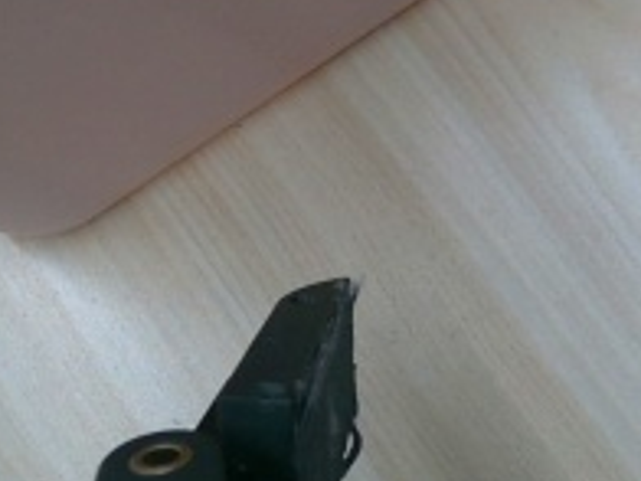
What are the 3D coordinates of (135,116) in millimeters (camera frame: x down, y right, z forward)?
(-24, -35, 148)

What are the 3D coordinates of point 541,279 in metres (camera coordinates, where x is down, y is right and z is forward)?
(0.009, 0.051, 0.158)

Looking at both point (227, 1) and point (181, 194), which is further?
point (181, 194)

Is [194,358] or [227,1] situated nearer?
[227,1]

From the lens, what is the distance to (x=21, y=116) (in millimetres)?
130

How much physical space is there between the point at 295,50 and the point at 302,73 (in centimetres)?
1.0

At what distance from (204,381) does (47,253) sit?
4.7 centimetres

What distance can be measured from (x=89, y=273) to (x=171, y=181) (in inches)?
1.08

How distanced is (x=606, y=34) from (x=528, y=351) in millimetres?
83

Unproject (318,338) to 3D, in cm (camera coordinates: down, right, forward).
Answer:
(1.2, 0.0, 8.5)

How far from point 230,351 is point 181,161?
0.05 meters

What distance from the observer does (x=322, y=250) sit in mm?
166

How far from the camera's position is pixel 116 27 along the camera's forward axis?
12.4 centimetres

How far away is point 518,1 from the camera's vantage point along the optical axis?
17.8 cm

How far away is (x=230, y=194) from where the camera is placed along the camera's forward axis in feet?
0.56

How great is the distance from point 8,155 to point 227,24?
0.04 meters

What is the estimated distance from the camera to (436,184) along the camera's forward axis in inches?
6.57

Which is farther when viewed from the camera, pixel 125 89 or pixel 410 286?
pixel 410 286

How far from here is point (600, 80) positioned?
169mm

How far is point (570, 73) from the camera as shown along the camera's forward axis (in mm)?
171

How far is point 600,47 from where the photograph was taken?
172 mm
